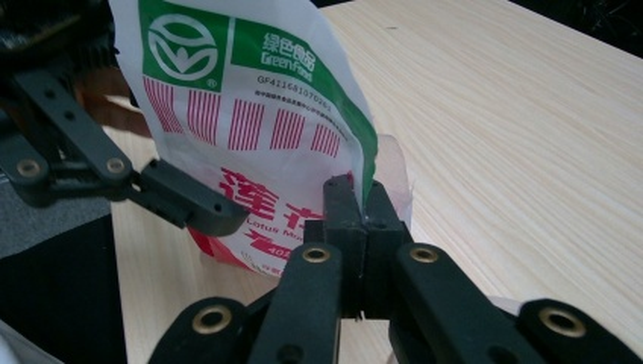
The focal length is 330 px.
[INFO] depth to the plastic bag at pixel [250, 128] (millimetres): 94
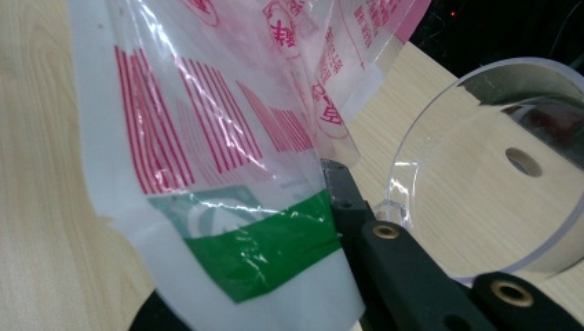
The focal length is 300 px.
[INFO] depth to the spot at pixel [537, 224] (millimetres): 318
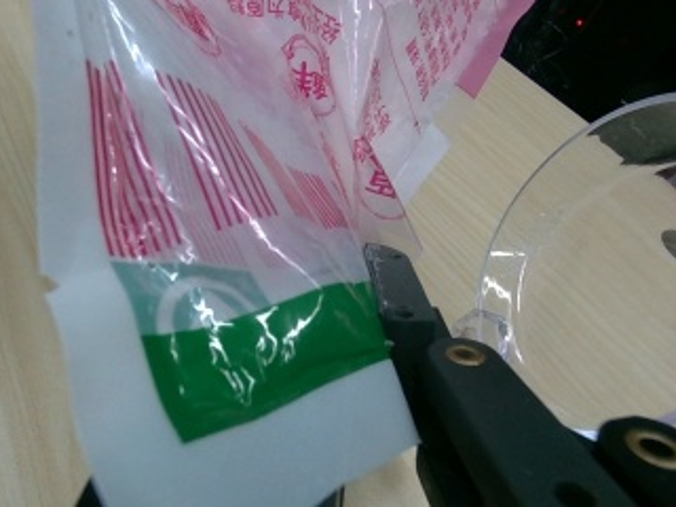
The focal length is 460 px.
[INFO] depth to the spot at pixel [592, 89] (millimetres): 1695
